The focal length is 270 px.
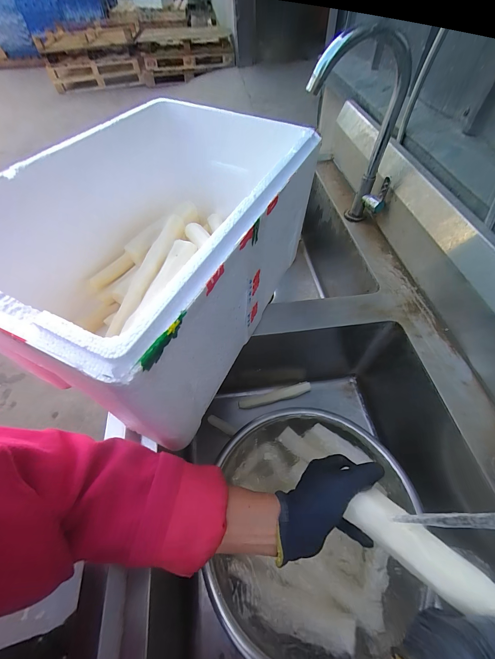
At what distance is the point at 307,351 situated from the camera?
57.7 cm

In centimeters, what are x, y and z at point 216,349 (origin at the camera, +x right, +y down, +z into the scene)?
(-3.7, 2.3, 31.9)

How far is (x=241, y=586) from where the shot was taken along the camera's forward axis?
1.304ft

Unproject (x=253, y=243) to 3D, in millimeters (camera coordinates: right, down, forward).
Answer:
(7, -93, 292)

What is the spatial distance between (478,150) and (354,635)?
2.606 ft

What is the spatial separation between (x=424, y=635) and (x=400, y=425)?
0.459 m

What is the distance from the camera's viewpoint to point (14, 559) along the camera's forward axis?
0.176m

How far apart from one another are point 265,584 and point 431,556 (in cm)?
26.8

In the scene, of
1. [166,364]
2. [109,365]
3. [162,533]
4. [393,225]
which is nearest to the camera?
[109,365]

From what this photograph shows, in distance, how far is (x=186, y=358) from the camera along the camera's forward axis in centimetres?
24.5

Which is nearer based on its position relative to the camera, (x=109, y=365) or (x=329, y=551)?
(x=109, y=365)

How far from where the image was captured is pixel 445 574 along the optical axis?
0.798 feet

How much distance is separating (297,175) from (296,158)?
0.77 inches

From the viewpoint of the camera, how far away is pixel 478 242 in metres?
0.406

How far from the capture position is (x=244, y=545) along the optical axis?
0.847 ft

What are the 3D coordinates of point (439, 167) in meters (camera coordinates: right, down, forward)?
(0.375, -0.316, 0.528)

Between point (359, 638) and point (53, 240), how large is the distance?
32.09 inches

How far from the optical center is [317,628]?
0.370 metres

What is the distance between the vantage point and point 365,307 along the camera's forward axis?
0.499 m

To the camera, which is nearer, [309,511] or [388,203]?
[309,511]

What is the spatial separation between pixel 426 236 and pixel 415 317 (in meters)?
0.164

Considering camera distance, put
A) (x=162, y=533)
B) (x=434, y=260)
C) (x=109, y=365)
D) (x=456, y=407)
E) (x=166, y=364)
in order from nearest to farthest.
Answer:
(x=109, y=365)
(x=166, y=364)
(x=162, y=533)
(x=456, y=407)
(x=434, y=260)
